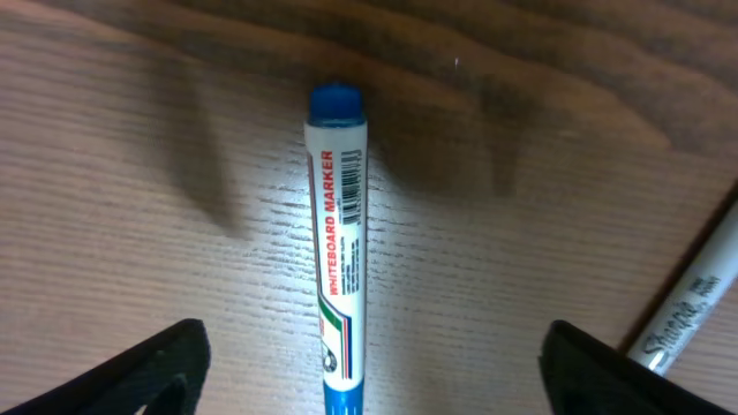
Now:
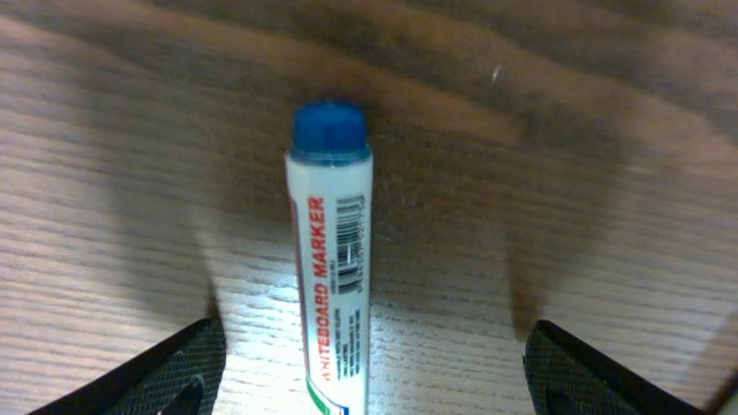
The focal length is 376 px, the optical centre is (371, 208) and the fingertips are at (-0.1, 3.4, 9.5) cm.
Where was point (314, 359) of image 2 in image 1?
[324, 277]
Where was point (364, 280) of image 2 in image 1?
[362, 215]
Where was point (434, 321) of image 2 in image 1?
[416, 254]
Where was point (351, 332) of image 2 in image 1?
[353, 256]
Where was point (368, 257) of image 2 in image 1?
[364, 198]
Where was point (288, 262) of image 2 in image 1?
[304, 207]
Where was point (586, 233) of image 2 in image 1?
[532, 184]
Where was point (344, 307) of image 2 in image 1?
[347, 235]
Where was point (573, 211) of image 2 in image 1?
[521, 166]
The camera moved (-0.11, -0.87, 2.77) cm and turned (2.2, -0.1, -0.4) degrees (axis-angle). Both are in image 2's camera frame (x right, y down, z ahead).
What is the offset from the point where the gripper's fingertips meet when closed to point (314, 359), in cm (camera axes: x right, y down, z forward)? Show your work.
Match in image 1: (324, 277)
Lens distortion: small
Without the rotation = (324, 277) rotated by (-2.2, 0.1, 0.4) degrees = (324, 292)
Shift in y = 292 - 359 = -67 px
Pixels from centre = 292 - 208 = 84 px
Depth = (focal length · move down - pixels from centre · move ahead) / shift = (376 · (-0.87) - 84 · 2.77) / (-67) = (-327.12 - 232.68) / (-67) = -559.8 / (-67) = 8.4 cm
Right of the camera = (x - centre x) · depth / focal length = (314 - 371) · 8.4 / 376 = -1.3 cm
Down from the camera = (y - centre y) · depth / focal length = (359 - 208) · 8.4 / 376 = 3.4 cm
From the fingertips = (right, down, depth) - fingertips = (-1.3, 3.4, 8.4) - (-0.1, 3.4, 9.5) = (-1.2, 0.0, -1.1) cm
Would the fingertips close on that exact spot? yes
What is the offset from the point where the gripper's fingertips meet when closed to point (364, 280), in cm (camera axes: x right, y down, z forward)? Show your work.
Match in image 1: (362, 215)
Lens distortion: small
Without the rotation = (362, 215) rotated by (-2.2, 0.1, 0.4) degrees = (363, 229)
Shift in y = 229 - 280 = -51 px
Pixels from centre = 229 - 208 = 21 px
Depth = (focal length · move down - pixels from centre · move ahead) / shift = (376 · (-0.87) - 21 · 2.77) / (-51) = (-327.12 - 58.17) / (-51) = -385.29 / (-51) = 7.6 cm
Right of the camera = (x - centre x) · depth / focal length = (364 - 371) · 7.6 / 376 = -0.1 cm
Down from the camera = (y - centre y) · depth / focal length = (280 - 208) · 7.6 / 376 = 1.5 cm
From the fingertips = (right, down, depth) - fingertips = (-0.1, 1.5, 7.6) - (-0.1, 3.4, 9.5) = (0.0, -1.9, -1.9) cm
Would the fingertips close on that exact spot? no
